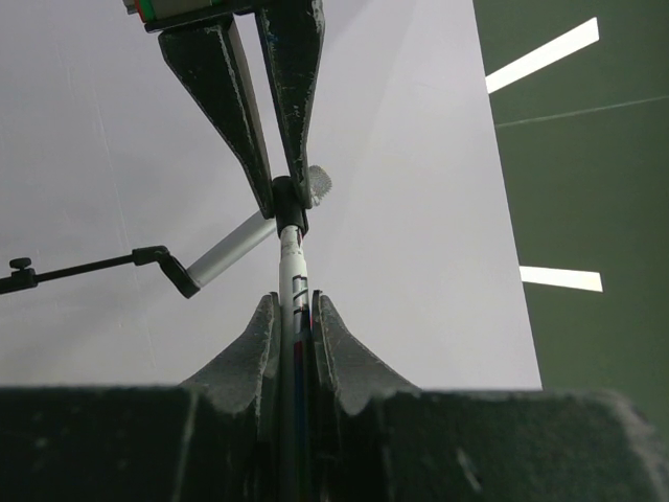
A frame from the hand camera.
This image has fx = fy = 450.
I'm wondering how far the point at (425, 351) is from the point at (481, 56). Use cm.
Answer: 55.8 cm
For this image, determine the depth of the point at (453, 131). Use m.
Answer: 0.848 m
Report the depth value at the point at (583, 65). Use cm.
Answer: 104.7 cm
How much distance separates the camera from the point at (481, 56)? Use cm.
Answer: 86.2 cm
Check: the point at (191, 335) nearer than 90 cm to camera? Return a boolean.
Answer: true
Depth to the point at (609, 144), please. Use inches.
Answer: 42.3 in
